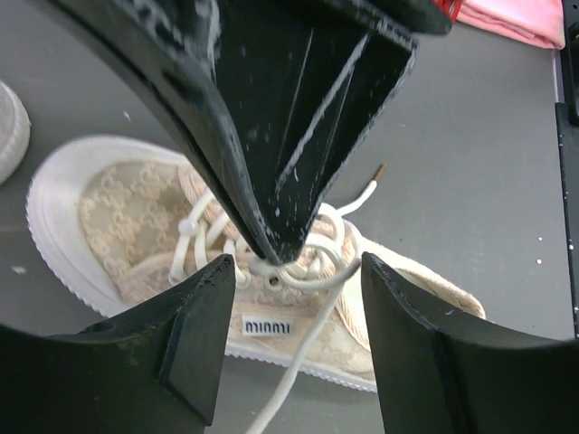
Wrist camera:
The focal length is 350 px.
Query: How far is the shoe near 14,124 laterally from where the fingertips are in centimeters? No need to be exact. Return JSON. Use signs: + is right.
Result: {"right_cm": -16}
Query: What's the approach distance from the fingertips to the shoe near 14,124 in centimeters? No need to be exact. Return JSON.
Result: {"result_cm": 8}
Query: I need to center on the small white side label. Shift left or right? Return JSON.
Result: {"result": "left"}
